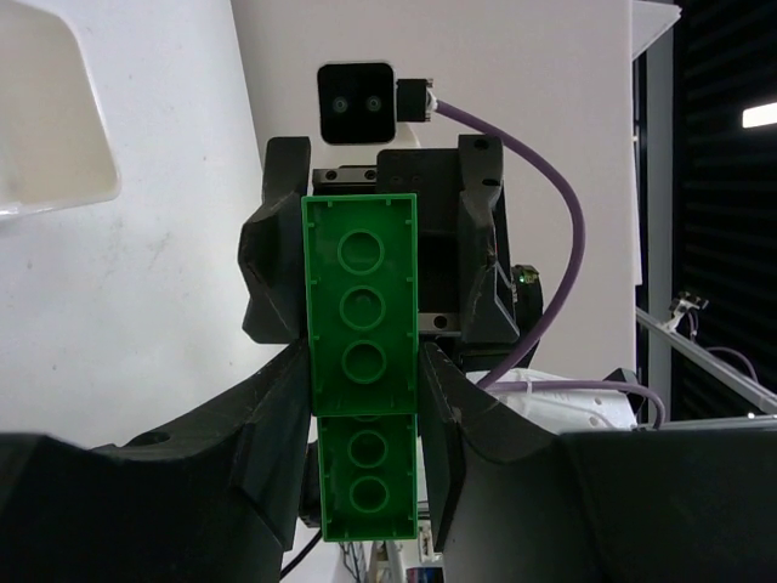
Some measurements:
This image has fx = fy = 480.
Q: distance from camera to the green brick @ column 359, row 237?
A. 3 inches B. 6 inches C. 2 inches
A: B. 6 inches
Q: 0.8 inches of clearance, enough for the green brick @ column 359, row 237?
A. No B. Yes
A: A. No
